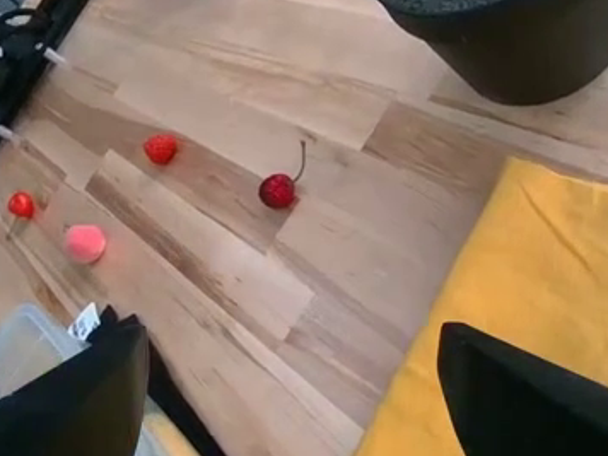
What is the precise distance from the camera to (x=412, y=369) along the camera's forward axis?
10.56 inches

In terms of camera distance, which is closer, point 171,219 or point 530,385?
point 530,385

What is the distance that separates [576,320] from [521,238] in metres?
0.043

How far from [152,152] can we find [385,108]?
190 millimetres

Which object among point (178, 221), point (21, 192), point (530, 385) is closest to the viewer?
point (530, 385)

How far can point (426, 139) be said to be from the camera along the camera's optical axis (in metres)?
0.332

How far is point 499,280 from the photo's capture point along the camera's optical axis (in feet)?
0.872

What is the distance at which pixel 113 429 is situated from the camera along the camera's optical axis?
0.082m

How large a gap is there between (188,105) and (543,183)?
296mm

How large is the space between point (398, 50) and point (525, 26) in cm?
14.1

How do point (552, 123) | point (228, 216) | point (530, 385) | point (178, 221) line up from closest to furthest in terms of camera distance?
1. point (530, 385)
2. point (552, 123)
3. point (228, 216)
4. point (178, 221)

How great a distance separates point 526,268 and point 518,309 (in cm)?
1.9

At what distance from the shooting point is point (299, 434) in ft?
0.978

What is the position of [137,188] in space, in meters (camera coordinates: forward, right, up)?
(0.456, -0.140, 0.033)

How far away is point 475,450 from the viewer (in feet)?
0.307

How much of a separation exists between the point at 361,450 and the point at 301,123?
21.8cm

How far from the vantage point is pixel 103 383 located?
0.254 ft

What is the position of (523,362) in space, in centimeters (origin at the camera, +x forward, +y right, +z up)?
(8.8, 3.4, -2.1)

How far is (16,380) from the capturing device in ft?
1.137

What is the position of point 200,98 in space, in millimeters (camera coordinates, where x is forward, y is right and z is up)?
(459, -87, 107)

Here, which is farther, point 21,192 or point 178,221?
point 21,192

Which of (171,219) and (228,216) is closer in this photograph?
(228,216)

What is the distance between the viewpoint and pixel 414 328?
0.953 ft
